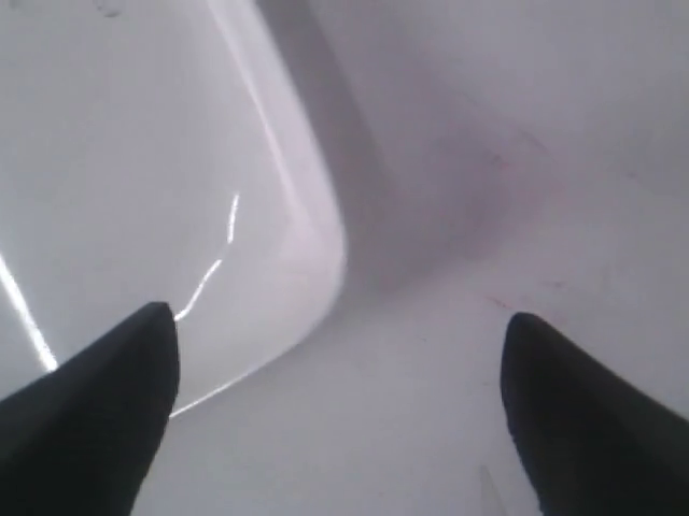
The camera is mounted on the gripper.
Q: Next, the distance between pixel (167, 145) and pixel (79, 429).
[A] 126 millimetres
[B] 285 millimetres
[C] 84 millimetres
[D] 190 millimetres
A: [A]
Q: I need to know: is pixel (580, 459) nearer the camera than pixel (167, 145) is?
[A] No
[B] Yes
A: [B]
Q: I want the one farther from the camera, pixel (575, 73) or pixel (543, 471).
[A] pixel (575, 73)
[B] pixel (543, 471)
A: [A]
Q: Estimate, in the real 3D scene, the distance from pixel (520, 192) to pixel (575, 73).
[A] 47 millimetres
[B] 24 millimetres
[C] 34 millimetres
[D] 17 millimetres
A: [A]
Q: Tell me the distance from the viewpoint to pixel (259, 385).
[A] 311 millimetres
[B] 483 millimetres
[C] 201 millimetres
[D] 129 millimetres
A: [C]
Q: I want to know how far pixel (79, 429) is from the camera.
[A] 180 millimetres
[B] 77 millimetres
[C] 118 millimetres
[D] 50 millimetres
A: [B]
